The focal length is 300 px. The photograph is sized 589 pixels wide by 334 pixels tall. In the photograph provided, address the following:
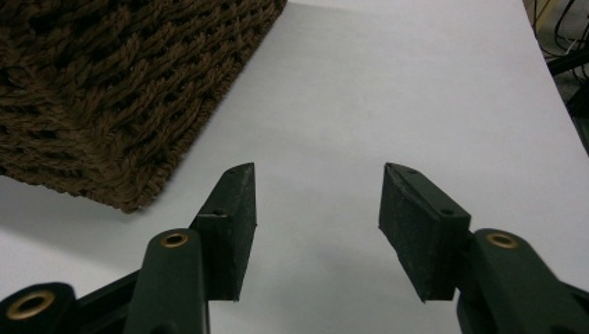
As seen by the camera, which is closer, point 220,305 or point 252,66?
point 220,305

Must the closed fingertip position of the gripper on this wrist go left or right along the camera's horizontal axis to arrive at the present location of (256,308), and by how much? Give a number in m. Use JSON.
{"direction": "left", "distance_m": 0.024}

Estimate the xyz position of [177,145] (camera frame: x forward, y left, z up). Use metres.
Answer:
(0.159, 0.061, 0.011)

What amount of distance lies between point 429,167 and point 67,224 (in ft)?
0.603

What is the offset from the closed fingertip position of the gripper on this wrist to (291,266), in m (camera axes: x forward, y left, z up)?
(0.016, 0.010, -0.036)

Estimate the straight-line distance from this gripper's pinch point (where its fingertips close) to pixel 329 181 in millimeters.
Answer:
45

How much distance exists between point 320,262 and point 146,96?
10.3 cm

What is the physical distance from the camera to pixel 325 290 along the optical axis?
122mm

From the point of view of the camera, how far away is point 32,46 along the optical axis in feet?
0.271

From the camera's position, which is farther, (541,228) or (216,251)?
(541,228)

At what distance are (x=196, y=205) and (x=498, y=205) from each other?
14.8 centimetres

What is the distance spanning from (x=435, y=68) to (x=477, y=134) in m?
0.069

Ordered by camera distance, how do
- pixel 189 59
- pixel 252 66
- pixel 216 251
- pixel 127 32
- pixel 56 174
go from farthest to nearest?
pixel 252 66
pixel 189 59
pixel 56 174
pixel 127 32
pixel 216 251

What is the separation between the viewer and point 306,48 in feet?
0.800

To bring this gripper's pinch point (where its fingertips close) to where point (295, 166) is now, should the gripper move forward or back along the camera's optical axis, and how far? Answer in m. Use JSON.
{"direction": "forward", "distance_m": 0.052}

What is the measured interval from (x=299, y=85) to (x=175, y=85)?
90mm

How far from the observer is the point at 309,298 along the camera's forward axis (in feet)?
0.393

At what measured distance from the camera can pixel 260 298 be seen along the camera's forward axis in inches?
4.73

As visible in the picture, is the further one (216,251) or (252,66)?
(252,66)

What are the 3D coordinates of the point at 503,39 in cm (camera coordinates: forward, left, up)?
(24.9, -17.5, 10.6)

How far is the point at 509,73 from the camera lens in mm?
218

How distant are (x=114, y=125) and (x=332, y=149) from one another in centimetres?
10.7

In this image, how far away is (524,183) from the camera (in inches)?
6.09

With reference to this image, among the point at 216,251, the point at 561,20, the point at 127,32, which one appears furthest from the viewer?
the point at 561,20

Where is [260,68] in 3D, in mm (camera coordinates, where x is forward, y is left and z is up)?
(225, 25, 73)

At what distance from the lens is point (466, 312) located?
0.064 m

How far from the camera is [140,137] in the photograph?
0.131 m
